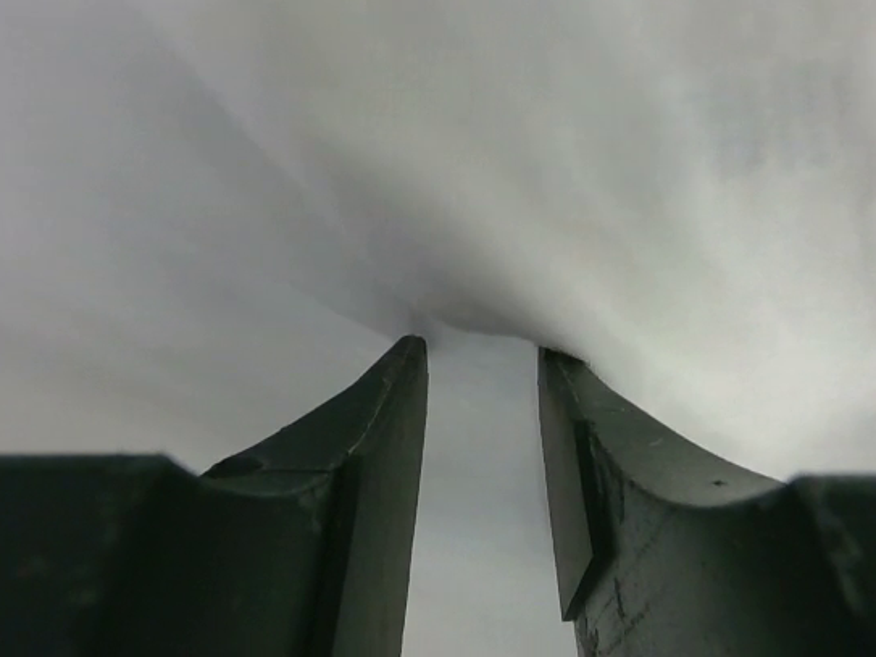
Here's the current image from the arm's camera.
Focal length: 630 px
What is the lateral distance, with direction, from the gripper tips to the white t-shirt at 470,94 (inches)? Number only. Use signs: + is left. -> 0.1
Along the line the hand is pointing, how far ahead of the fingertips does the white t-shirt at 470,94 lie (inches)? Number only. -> 0.7
